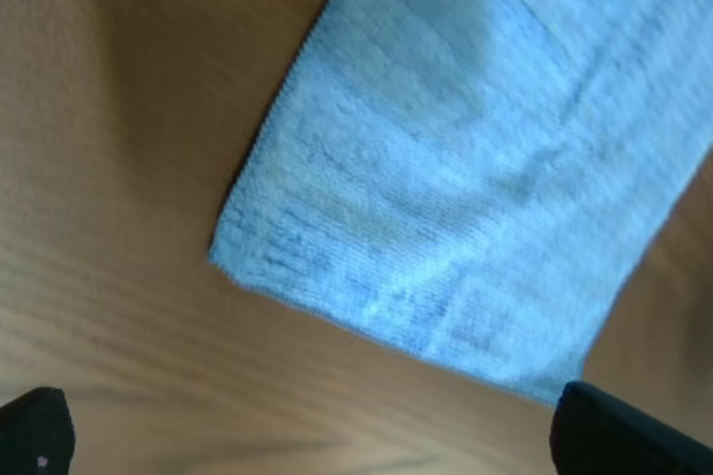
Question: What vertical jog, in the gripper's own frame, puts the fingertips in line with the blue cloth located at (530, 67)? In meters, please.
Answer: The gripper should go 0.027 meters up.

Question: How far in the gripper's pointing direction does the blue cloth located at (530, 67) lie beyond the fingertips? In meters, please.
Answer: Around 0.205 meters forward.

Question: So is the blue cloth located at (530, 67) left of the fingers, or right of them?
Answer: Right, that's it.

